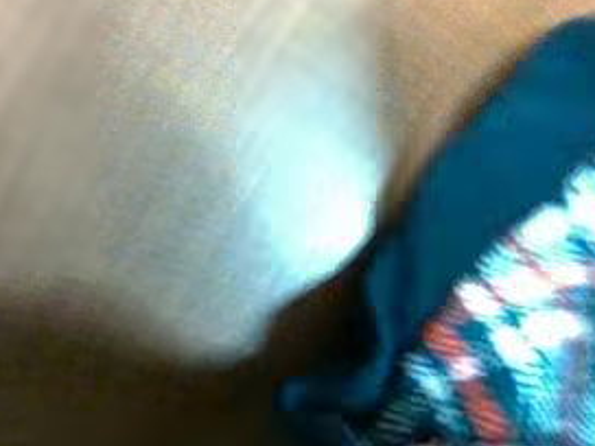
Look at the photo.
camera range to the spot at (x=241, y=103): 85 mm
sensor-to-spot at (x=327, y=401) distance: 99 mm
the spot at (x=31, y=425) distance from viewpoint: 84 mm
